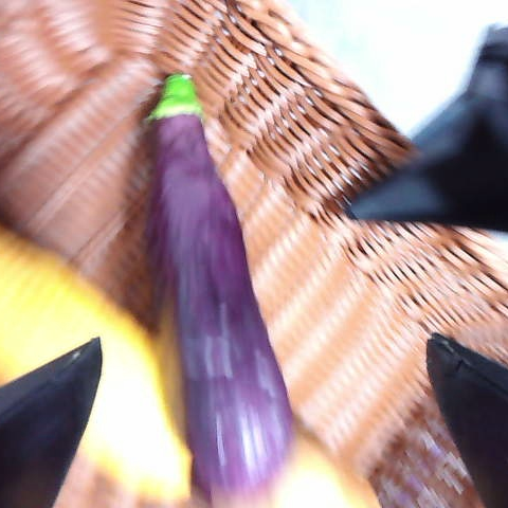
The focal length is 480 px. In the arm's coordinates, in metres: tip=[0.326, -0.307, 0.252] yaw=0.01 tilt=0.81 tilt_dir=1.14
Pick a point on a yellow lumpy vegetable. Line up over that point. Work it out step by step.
Yellow lumpy vegetable: at (48, 350)
Where the gripper would land: (207, 373)
Offset right in the picture ≈ -0.055 m
Offset up in the picture ≈ 0.009 m
Picture right, in the arm's axes = (cos(yaw), sin(yaw)) = (cos(0.01), sin(0.01)) = (1.000, 0.010)
Picture up, in the arm's axes = (-sin(yaw), cos(yaw)) = (-0.010, 1.000)
Move = offset right · picture right + offset up · picture up = -0.055 · (1.000, 0.010) + 0.009 · (-0.010, 1.000) = (-0.055, 0.008) m
New position = tip + move = (0.326, -0.307) + (-0.055, 0.008) = (0.271, -0.299) m
Length of the move = √((-0.055)² + 0.008²) = 0.056 m
Already lined up (within 0.02 m)? 0.056 ≥ 0.02, so no
